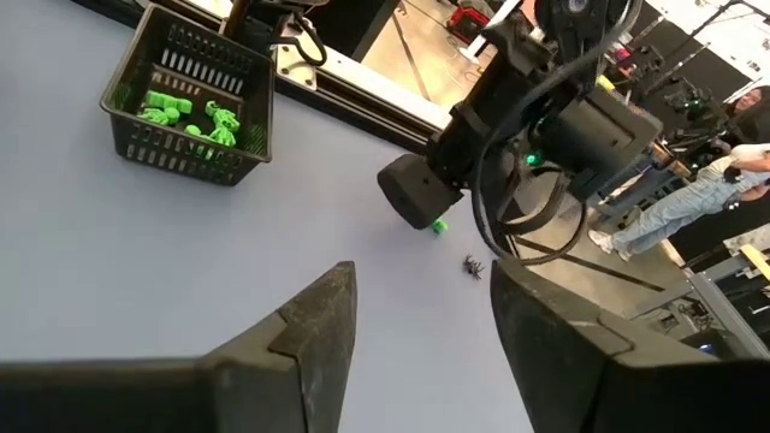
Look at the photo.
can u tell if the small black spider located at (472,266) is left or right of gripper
Right.

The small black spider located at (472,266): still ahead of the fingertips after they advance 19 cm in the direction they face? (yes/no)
Yes.

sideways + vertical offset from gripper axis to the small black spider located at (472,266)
9.5 cm to the right, 16.5 cm down.

